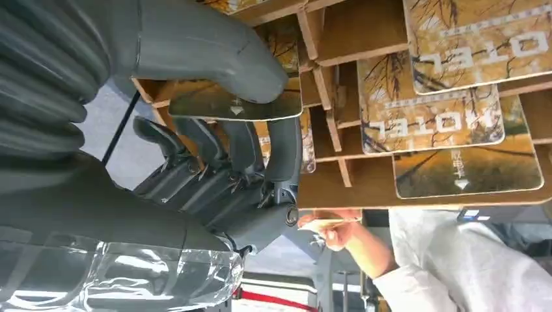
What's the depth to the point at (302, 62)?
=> I'd estimate 0.136 m.
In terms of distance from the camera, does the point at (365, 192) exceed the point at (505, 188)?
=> Yes.
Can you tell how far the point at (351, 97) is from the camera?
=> Maybe 0.157 m.
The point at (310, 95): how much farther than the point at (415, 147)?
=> 0.022 m, approximately.
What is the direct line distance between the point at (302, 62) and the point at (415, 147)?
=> I get 0.067 m.
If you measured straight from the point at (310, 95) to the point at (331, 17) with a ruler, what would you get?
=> Best guess: 0.041 m.
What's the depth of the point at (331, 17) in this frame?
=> I'd say 0.145 m.
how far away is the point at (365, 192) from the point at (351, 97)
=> 0.060 m
